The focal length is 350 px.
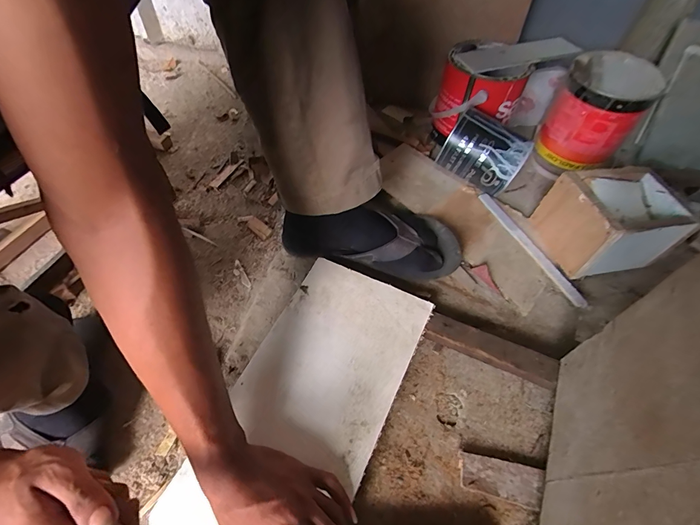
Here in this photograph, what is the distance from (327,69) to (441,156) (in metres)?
0.346

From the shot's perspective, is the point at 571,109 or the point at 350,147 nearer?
the point at 350,147

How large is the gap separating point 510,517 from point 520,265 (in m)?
0.329

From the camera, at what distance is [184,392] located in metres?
0.277

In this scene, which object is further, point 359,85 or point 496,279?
point 496,279

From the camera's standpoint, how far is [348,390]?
0.403 metres

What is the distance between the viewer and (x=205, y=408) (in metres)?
0.294

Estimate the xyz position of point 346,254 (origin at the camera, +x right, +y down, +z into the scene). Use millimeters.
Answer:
(-4, -11, 505)

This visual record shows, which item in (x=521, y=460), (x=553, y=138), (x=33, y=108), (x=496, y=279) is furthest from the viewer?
(x=553, y=138)

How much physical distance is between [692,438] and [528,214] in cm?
47.1

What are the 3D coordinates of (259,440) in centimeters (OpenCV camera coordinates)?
(-9.6, 18.9, 37.2)

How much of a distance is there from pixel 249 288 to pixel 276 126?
266 millimetres

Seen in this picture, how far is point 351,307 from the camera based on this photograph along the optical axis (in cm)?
46.5

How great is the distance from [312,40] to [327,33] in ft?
0.050

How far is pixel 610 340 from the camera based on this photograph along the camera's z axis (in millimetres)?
337

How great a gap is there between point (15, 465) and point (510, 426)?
473 millimetres

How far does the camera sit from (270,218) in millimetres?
638

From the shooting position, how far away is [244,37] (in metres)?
0.315

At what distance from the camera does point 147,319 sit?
24.7cm

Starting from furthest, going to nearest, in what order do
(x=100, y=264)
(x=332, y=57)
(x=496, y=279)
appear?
(x=496, y=279) > (x=332, y=57) > (x=100, y=264)

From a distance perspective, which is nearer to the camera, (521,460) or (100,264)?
(100,264)

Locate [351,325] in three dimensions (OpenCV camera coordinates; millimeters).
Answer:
(2, 81, 450)

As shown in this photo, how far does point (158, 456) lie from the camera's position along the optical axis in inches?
16.15
